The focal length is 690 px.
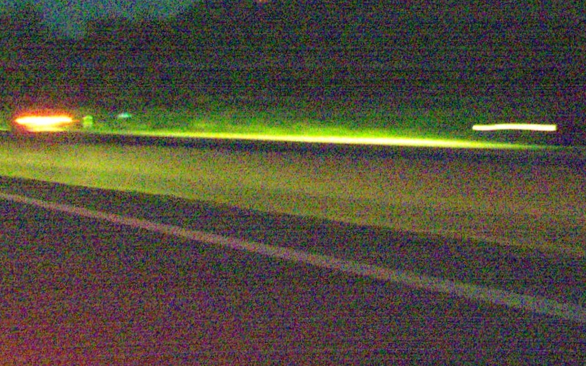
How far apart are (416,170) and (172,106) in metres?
52.4

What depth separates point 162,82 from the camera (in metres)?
67.4

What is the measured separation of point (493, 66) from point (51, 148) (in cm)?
2422

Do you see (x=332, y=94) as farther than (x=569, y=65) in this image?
Yes

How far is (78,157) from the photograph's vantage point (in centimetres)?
1527

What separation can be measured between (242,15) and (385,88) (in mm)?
29570

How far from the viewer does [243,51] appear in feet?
207

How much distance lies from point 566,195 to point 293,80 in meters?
41.3

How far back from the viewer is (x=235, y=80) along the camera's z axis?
53986 mm

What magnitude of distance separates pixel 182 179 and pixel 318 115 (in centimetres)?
3184

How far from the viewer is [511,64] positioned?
32.0 meters

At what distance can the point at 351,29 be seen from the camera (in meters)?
53.6

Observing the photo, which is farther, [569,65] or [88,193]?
[569,65]

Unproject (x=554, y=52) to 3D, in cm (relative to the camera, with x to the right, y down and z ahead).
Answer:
(1277, -612, 3183)

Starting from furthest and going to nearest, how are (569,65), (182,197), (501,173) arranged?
(569,65)
(182,197)
(501,173)

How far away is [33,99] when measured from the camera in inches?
3342

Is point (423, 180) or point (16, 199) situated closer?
point (423, 180)

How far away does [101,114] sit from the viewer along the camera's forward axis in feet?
222

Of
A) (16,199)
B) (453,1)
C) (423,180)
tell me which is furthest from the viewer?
(453,1)

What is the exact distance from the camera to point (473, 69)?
34.7 meters

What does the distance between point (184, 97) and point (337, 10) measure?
14487 mm

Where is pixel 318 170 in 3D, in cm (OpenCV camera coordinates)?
(36, -17, 947)

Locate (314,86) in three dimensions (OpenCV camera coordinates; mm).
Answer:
(1376, -5996, 44065)
